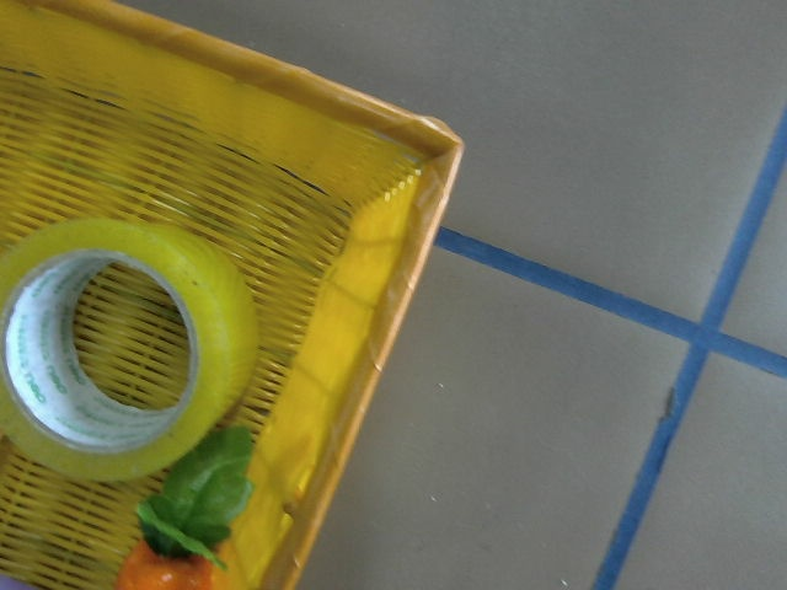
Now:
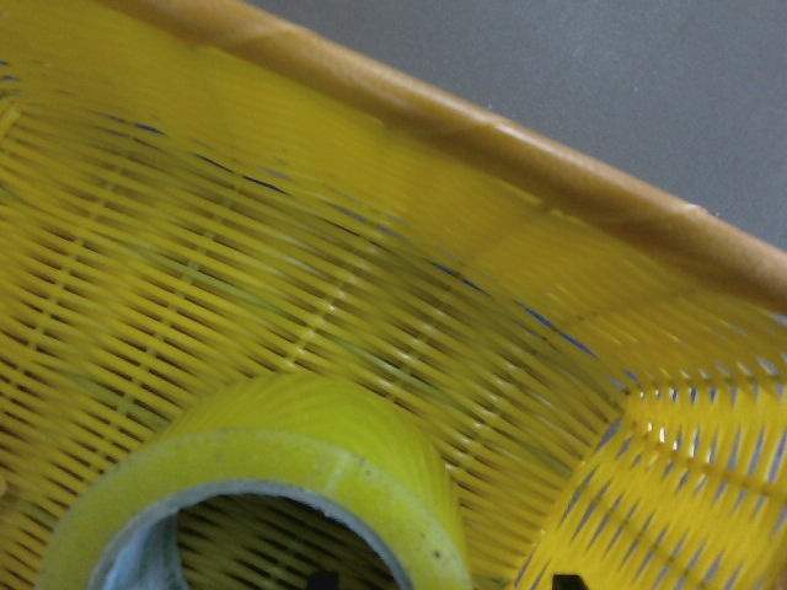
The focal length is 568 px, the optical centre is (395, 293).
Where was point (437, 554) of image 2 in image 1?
[195, 283]
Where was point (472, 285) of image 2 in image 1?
[247, 157]
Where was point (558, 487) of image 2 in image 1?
[317, 284]
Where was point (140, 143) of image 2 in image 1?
[28, 84]
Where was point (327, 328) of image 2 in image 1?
[158, 193]
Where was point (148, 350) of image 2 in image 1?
[45, 220]
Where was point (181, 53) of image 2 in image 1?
[30, 14]
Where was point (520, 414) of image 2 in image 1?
[288, 239]
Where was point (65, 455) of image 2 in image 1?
out of view
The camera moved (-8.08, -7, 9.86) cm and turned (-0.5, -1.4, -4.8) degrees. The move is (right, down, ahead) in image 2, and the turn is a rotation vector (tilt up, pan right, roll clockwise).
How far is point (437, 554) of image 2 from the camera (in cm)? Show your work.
Match in image 1: (195, 283)
Lens distortion: small
With the camera's turn undone = (195, 283) rotated by (0.5, 1.4, 4.8) degrees = (212, 262)
Parallax in y = 262 - 554 = -292 px
Pixels from centre = 262 - 293 = -31 px
Depth = (focal length · move down - pixels from centre · move ahead) / parallax = (568 · (-7) - (-31) · 9.86) / (-292) = (-3976 - (-305.66)) / (-292) = -3670.34 / (-292) = 12.6 cm
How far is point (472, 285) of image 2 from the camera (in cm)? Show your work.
Match in image 1: (247, 157)
Lens distortion: small
With the camera's turn undone = (247, 157) rotated by (0.5, 1.4, 4.8) degrees = (273, 141)
Parallax in x = 273 - 472 = -199 px
Pixels from centre = 273 - 395 = -122 px
Depth = (focal length · move right - pixels from centre · move ahead) / parallax = (568 · (-8.08) - (-122) · 9.86) / (-199) = (-4589.44 - (-1202.92)) / (-199) = -3386.52 / (-199) = 17.0 cm
